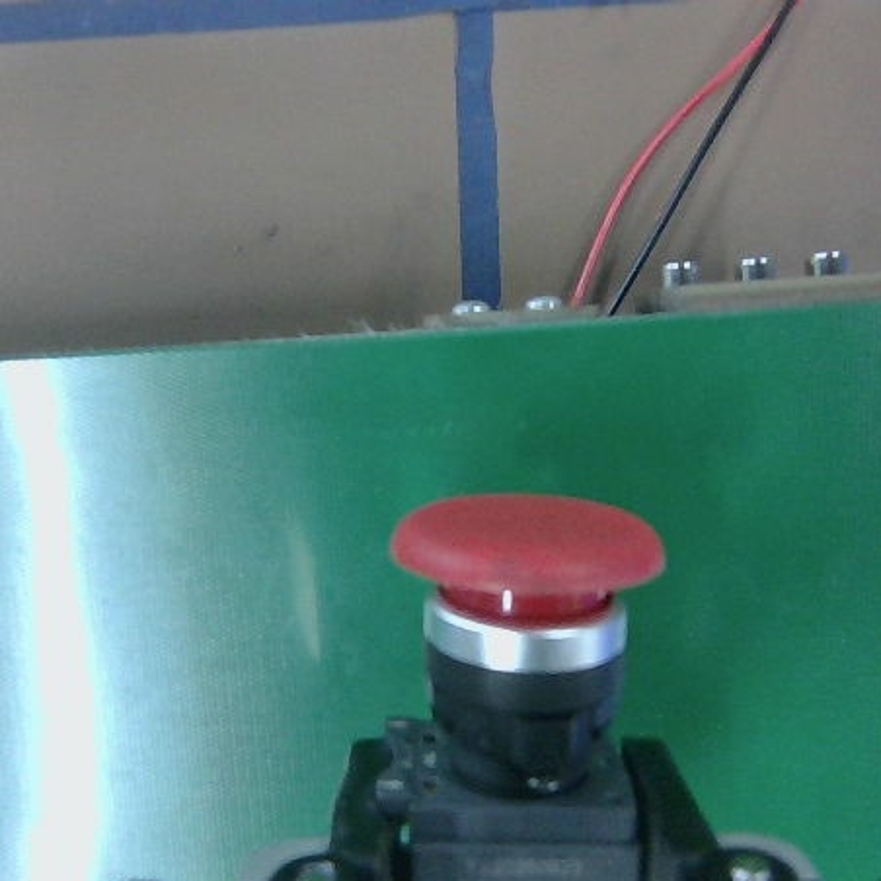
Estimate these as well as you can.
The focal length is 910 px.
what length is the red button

It's 4.2 cm long.

